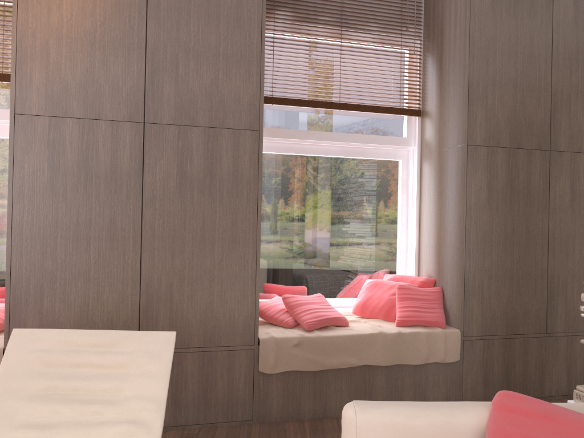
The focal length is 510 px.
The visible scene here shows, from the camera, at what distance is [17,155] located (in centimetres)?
276

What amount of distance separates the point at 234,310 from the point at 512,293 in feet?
6.46

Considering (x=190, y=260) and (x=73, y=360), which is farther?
(x=190, y=260)

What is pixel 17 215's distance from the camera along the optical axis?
2765mm

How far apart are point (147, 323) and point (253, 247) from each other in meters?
0.76

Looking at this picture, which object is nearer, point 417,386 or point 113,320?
point 113,320

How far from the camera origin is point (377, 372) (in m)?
3.31

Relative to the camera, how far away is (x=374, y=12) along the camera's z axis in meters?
3.95

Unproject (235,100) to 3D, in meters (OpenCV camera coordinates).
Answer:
(-0.34, -0.72, 3.07)

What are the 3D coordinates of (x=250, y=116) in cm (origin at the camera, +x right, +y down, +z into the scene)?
(-25, -63, 309)

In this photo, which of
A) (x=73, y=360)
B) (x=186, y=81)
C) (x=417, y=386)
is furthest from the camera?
(x=417, y=386)

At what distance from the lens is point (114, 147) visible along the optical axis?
2.89m

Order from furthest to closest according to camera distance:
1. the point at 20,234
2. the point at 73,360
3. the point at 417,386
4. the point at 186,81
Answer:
the point at 417,386, the point at 186,81, the point at 20,234, the point at 73,360

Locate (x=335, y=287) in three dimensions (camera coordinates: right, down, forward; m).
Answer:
(0.34, 0.54, 4.00)

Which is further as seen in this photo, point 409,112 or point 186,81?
point 409,112

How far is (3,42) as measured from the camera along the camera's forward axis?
10.7ft

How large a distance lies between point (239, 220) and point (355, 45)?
183cm

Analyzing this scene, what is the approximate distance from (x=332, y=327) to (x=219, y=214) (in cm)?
109

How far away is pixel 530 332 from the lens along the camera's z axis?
11.8ft

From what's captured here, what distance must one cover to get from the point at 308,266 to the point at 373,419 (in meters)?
2.61

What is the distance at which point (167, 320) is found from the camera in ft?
9.73

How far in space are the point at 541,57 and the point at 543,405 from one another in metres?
3.08

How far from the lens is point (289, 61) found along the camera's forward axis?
384cm
